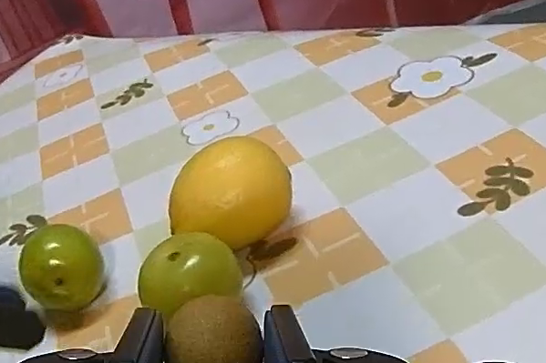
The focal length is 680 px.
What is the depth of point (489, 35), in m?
0.456
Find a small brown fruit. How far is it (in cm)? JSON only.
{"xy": [211, 339], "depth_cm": 13.0}
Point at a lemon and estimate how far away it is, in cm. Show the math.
Position in the image: (231, 191)
Edges: (177, 174), (289, 206)
Span in pixels = √((289 - 177)² + (206 - 174)²) = 116 px
Physical span ≈ 5.7 cm
Depth = focal length · physical span / span in pixels = 680 · 5.7 / 116 = 33.4 cm
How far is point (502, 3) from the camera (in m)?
1.063
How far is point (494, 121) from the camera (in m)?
0.368
